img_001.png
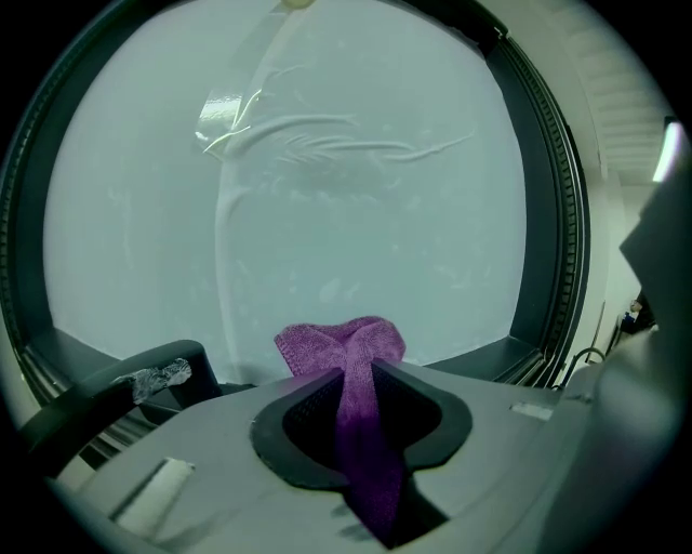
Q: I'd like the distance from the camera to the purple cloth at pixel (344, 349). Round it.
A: Around 10 cm.
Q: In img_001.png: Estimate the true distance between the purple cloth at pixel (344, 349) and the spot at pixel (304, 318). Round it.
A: Around 4 cm.
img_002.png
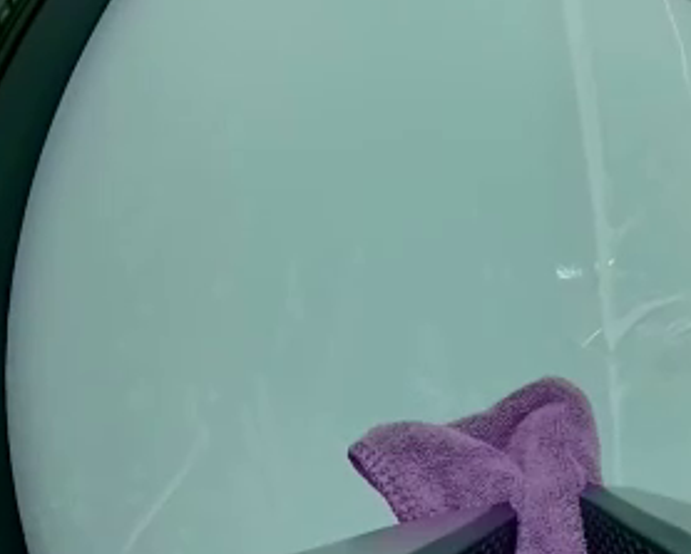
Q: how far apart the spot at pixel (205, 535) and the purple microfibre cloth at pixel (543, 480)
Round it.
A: Around 20 cm.
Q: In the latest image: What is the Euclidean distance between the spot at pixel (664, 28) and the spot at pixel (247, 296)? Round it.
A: Around 45 cm.
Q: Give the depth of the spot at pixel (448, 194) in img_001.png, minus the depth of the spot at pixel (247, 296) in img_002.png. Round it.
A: -10 cm.
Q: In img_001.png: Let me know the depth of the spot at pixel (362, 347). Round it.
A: Around 11 cm.
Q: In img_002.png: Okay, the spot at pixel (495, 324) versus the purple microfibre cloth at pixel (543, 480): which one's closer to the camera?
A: The purple microfibre cloth at pixel (543, 480).
